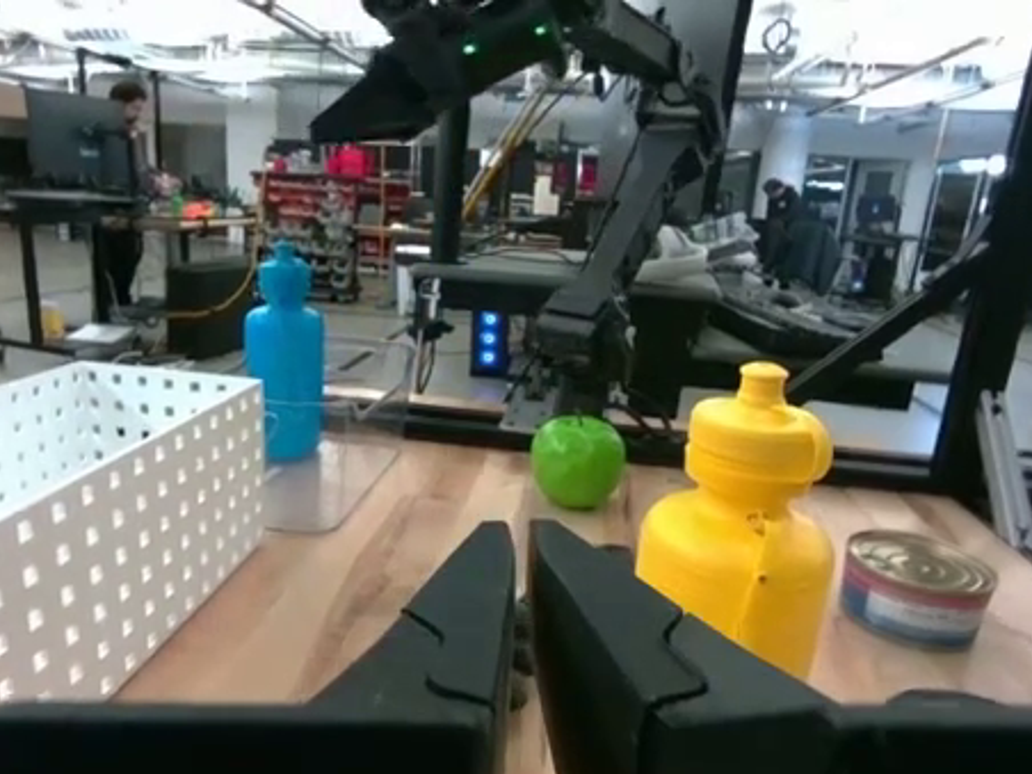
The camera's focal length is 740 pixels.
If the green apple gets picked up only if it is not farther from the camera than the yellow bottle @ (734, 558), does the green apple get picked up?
No
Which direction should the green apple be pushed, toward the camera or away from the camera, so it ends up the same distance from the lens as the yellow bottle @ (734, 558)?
Toward the camera
